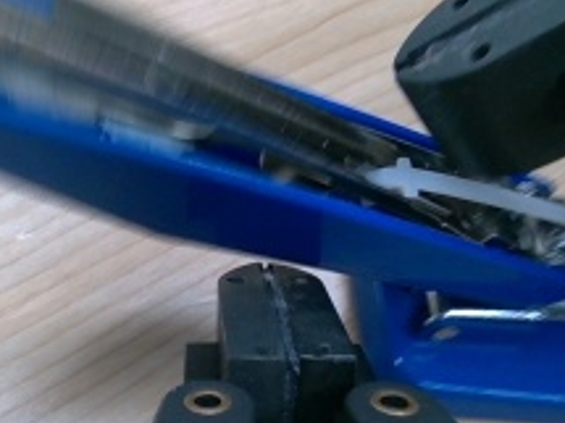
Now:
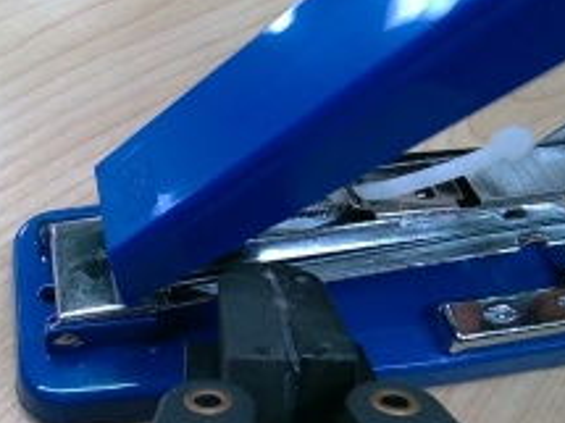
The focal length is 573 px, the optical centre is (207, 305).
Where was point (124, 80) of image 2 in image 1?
hidden
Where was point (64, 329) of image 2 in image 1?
[442, 323]
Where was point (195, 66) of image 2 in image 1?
hidden
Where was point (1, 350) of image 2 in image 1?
hidden
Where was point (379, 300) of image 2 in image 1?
out of view
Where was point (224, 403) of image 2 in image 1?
on the gripper
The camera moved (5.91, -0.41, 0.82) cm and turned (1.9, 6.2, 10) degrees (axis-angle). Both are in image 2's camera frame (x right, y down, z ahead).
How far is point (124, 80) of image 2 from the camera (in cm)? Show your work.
In image 1: hidden, so can't triangulate
Estimated depth ≈ 17.6 cm
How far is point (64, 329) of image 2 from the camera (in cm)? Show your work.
In image 1: (442, 323)
Lens distortion: small
With the camera's turn undone = (442, 323) rotated by (-1.9, -6.2, -10) degrees = (374, 307)
Parallax in x = 374 − 64 = 310 px
Pixels from centre = 374 − 207 = 167 px
Depth = (focal length × move right − pixels from centre × move ahead) / parallax = (573 × 5.91 − 167 × 0.82) / 310 = (3386.43 − 136.94) / 310 = 3249.49 / 310 = 10.5 cm
